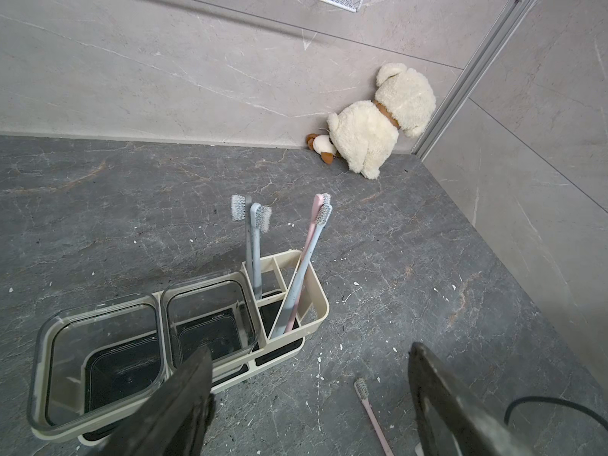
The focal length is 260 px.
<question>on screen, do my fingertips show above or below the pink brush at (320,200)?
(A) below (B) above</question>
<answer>A</answer>
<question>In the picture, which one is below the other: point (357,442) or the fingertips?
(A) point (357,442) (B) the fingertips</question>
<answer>A</answer>
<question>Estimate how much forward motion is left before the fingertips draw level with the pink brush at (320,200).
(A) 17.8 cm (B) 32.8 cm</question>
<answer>A</answer>
